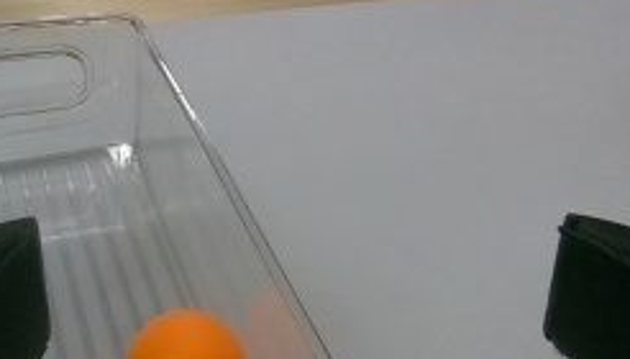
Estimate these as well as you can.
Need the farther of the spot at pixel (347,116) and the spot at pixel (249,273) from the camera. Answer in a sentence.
The spot at pixel (347,116) is farther.
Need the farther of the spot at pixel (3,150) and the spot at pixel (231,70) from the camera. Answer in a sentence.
The spot at pixel (231,70) is farther.
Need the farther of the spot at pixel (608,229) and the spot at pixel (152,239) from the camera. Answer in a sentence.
The spot at pixel (152,239) is farther.
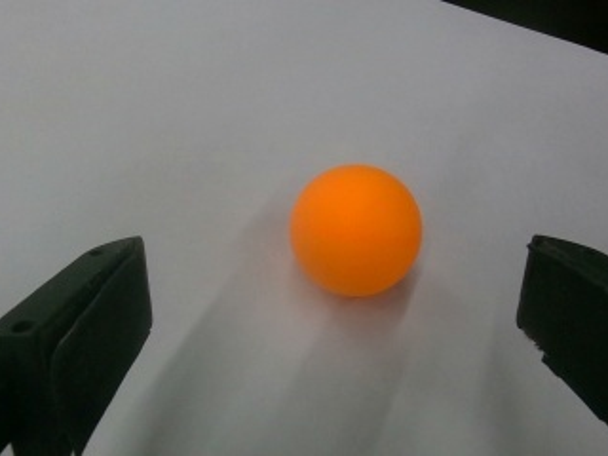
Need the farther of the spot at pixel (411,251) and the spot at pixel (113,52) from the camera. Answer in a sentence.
The spot at pixel (113,52) is farther.
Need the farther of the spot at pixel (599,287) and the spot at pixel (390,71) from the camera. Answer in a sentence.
The spot at pixel (390,71) is farther.
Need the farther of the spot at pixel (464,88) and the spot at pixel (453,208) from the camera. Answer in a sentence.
The spot at pixel (464,88) is farther.
